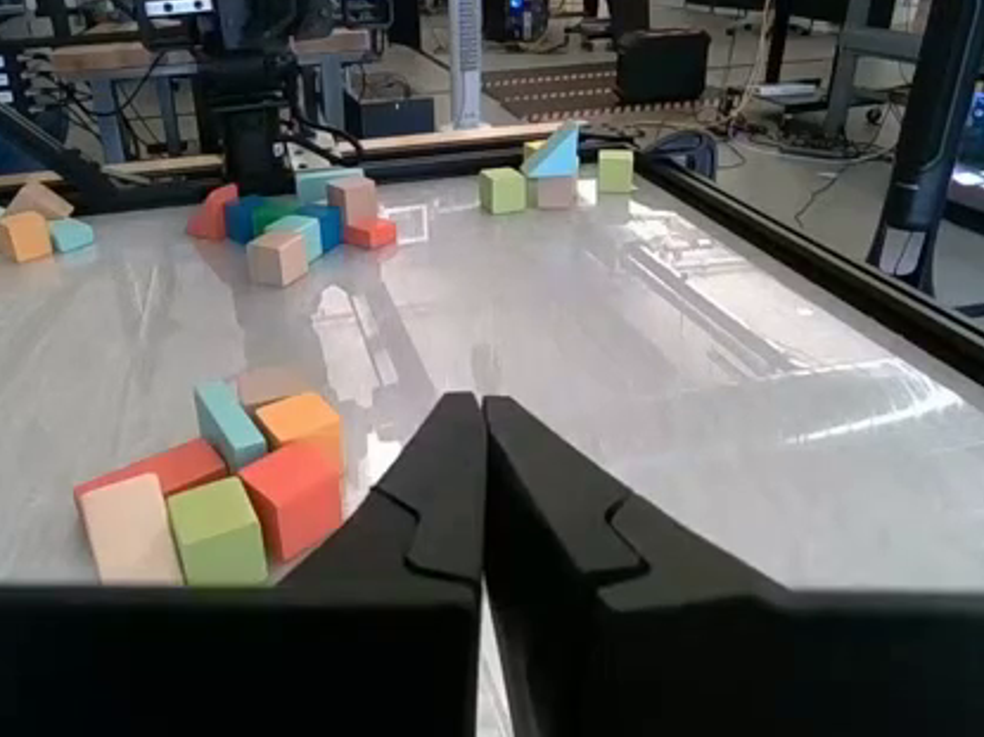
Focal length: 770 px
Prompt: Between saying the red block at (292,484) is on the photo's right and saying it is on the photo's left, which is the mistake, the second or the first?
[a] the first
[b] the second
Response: [a]

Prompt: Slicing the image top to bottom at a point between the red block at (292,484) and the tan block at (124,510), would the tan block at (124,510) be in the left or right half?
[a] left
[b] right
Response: [a]

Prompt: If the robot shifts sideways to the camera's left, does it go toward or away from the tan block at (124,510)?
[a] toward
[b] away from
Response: [a]

